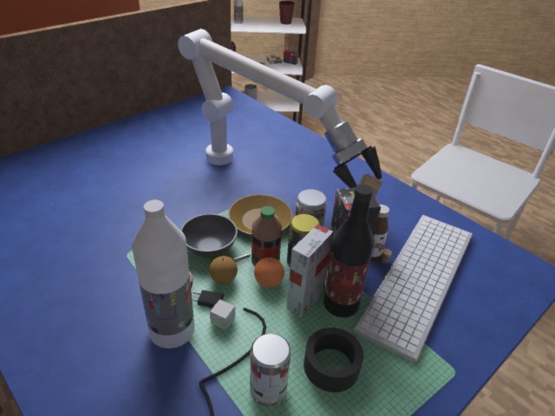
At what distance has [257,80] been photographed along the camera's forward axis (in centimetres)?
117.4

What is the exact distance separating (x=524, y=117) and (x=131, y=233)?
1692mm

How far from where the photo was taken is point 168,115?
1.613m

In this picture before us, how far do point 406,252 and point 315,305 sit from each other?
0.271 m

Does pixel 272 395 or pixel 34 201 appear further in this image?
pixel 34 201

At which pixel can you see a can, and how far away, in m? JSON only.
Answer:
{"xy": [269, 369], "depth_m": 0.738}

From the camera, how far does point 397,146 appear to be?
3.122 m

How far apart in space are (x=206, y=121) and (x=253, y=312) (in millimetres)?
832

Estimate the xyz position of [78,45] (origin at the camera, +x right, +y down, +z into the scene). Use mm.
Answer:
(-577, -472, 1363)

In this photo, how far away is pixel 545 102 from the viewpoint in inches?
74.92

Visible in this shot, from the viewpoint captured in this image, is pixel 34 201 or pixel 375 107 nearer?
pixel 34 201

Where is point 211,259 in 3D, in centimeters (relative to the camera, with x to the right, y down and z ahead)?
(-15.3, 11.9, 108.1)

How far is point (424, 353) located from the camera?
2.986ft

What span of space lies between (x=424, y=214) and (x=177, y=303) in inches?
28.59

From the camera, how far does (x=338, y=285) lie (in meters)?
0.916

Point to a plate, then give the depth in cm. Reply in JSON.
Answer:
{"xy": [251, 211], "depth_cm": 122.0}

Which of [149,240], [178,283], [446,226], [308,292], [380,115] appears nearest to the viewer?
[149,240]

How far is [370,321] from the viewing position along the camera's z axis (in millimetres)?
942

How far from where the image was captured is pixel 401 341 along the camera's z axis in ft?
2.983
